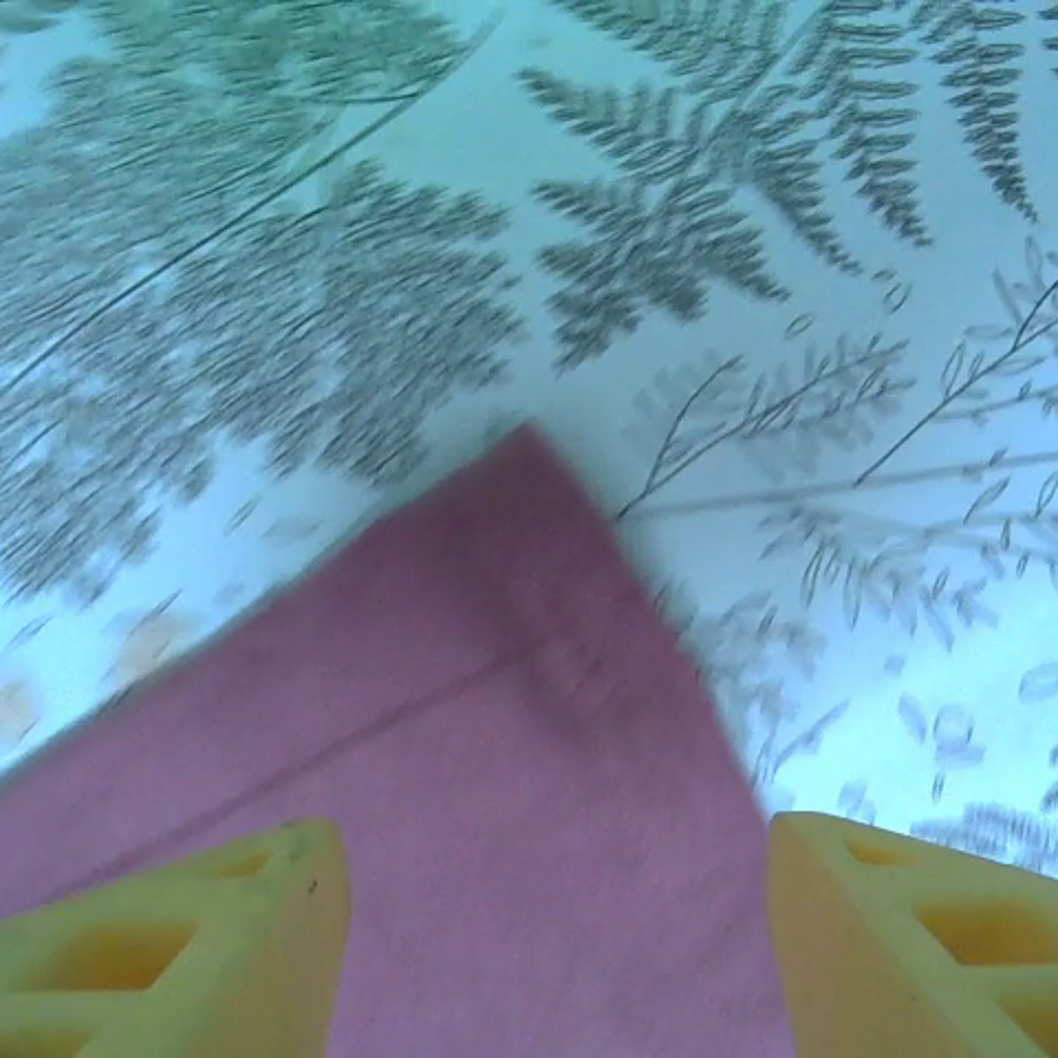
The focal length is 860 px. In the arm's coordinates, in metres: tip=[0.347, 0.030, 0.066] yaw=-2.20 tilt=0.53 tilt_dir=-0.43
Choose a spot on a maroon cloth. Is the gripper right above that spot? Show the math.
Maroon cloth: at (474, 693)
Spot straight below the gripper: (589, 762)
Gap right in the image ~ -0.019 m
Gap up in the image ~ 0.012 m
Image right, in the arm's axes = (cos(yaw), sin(yaw)) = (cos(-2.20), sin(-2.20)) = (-0.589, -0.808)
Image up, in the arm's axes = (-sin(yaw), cos(yaw)) = (0.808, -0.589)
Move = gap right * image right + gap up * image up = -0.019 * (-0.589, -0.808) + 0.012 * (0.808, -0.589) = (0.021, 0.008) m
Goal = tip + move = (0.347, 0.030) + (0.021, 0.008) = (0.368, 0.038) m
Length of the move = sqrt(0.021**2 + 0.008**2) = 0.022 m
Lined up (within 0.02 m)? 0.022 >= 0.02, so no
